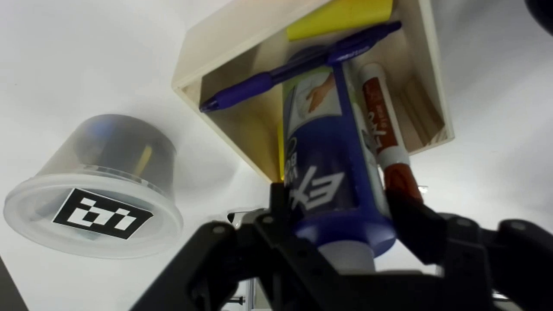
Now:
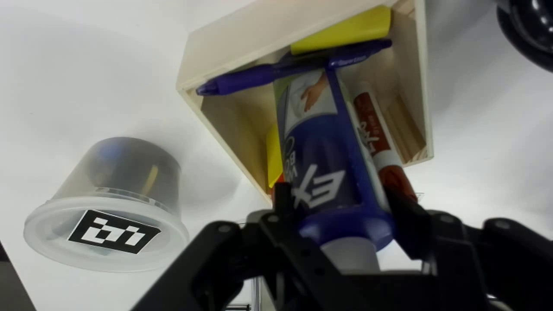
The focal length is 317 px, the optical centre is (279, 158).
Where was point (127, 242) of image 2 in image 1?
[116, 226]
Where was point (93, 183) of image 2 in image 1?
[81, 161]
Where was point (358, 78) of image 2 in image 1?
[368, 61]
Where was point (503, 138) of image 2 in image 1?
[514, 130]
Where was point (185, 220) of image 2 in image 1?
[180, 205]
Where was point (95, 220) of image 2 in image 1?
[82, 201]
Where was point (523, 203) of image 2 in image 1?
[527, 200]
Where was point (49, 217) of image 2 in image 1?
[32, 195]
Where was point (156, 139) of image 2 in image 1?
[151, 118]
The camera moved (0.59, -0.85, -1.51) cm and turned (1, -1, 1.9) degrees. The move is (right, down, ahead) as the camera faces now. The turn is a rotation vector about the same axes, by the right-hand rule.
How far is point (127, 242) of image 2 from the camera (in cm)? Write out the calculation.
In image 1: (116, 226)
Lens distortion: small
Corrected for the turn = (116, 226) rotated by (-1, 1, -1.9) degrees = (125, 236)
Shift in y = 236 − 242 = -6 px, too small to triangulate
Estimated depth ≈ 26.7 cm
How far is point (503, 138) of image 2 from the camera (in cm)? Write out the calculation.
In image 1: (514, 130)
Lens distortion: small
Corrected for the turn = (514, 130) rotated by (-1, 1, -1.9) degrees = (521, 127)
Shift in x = 521 − 503 = 18 px
Pixels from centre = 521 − 279 = 242 px
Depth = (focal length × move right − pixels from centre × move ahead) / shift = (317 × 0.59 − 242 × (-1.51)) / 18 = (187.03 − (-365.42)) / 18 = 552.45 / 18 = 30.7 cm
